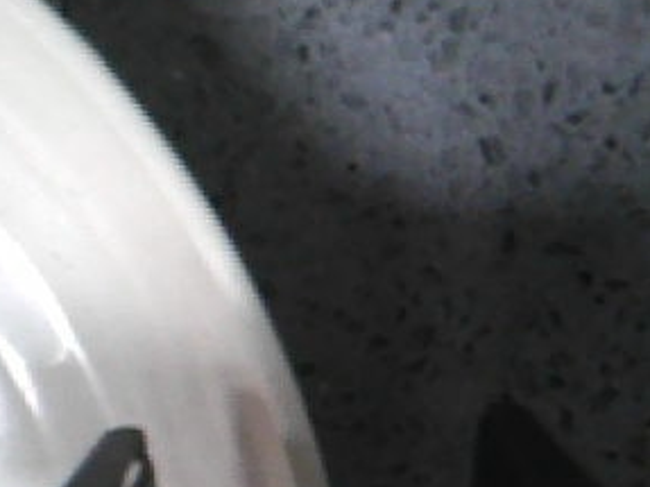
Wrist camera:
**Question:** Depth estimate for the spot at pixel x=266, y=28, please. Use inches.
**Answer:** 5.3 in

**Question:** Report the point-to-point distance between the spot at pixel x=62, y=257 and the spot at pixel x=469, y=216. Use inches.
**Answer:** 1.9 in

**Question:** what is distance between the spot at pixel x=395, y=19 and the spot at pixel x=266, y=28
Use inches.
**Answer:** 0.6 in

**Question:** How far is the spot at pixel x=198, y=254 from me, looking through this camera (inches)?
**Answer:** 4.4 in

